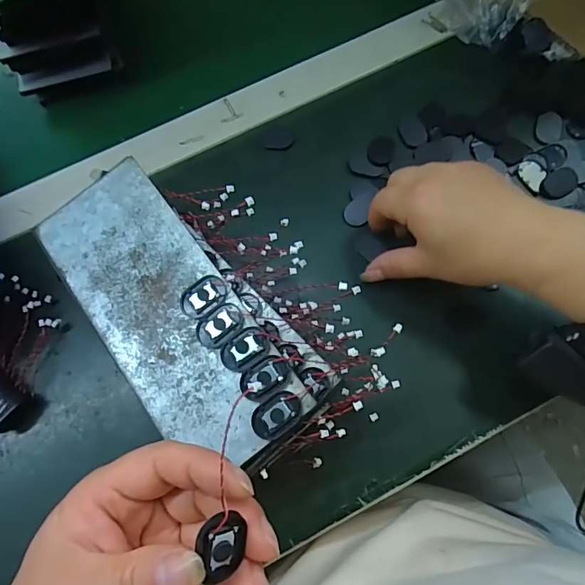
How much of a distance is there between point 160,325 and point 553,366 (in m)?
0.229

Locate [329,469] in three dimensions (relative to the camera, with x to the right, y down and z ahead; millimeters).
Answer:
(24, 116, 304)

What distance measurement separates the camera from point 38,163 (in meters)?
0.435

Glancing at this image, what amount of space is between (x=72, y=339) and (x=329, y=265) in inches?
7.86

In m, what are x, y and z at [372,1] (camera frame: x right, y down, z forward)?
(0.091, -0.331, 0.526)

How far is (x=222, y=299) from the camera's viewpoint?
0.268 meters

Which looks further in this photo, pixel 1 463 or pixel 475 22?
pixel 475 22

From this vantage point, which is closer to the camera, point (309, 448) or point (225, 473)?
point (225, 473)

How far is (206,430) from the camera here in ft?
0.834

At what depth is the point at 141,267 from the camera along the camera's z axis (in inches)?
11.13

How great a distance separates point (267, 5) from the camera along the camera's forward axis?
1.731 ft

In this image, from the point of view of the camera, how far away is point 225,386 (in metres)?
0.258

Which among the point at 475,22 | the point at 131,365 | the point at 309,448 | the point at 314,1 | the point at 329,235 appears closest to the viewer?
the point at 131,365

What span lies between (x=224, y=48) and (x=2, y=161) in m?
0.265

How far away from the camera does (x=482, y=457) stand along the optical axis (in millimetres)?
527

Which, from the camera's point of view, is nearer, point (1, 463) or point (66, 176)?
point (1, 463)

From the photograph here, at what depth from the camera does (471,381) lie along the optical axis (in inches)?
12.69

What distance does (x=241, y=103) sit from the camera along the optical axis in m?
0.399

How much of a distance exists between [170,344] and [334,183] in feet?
0.618

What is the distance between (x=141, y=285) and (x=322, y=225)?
0.487 feet

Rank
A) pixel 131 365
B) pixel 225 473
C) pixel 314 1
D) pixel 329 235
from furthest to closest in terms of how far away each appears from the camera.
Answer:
pixel 314 1 → pixel 329 235 → pixel 131 365 → pixel 225 473

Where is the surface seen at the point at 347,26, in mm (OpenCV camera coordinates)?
(65, -313, 546)

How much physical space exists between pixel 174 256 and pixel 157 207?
3.5cm
